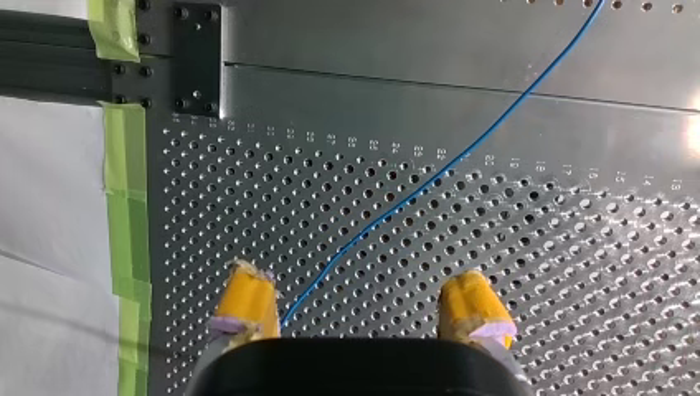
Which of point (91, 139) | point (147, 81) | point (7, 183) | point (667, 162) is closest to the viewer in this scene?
point (667, 162)

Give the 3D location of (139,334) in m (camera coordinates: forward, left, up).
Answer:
(0.572, 0.243, -0.140)

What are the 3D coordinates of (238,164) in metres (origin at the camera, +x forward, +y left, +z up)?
(0.481, 0.110, 0.046)

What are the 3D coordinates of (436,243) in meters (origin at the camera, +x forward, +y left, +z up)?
(0.446, -0.076, -0.028)

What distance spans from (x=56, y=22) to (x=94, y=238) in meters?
0.23

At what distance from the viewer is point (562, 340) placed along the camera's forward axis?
1.434 ft

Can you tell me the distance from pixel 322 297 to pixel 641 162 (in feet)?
0.99

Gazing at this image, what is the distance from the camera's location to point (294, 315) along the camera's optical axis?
508 millimetres

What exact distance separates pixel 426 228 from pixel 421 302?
0.244ft

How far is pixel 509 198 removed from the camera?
41.8 centimetres

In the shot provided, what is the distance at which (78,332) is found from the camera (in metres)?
0.61

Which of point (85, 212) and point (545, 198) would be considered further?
point (85, 212)

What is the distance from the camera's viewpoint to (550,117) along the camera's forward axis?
1.289 ft

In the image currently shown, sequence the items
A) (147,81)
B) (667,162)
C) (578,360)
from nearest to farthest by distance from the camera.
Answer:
1. (667,162)
2. (578,360)
3. (147,81)

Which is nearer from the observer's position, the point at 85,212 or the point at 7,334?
the point at 85,212

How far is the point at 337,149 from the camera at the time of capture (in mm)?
448

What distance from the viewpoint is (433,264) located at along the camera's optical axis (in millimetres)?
452

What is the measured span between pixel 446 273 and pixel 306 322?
15.4 centimetres

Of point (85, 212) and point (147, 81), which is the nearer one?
point (147, 81)

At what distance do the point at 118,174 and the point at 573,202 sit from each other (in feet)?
1.45

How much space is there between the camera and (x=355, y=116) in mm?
436

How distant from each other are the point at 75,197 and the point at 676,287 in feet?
1.94

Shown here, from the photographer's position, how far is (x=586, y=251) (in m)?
0.41
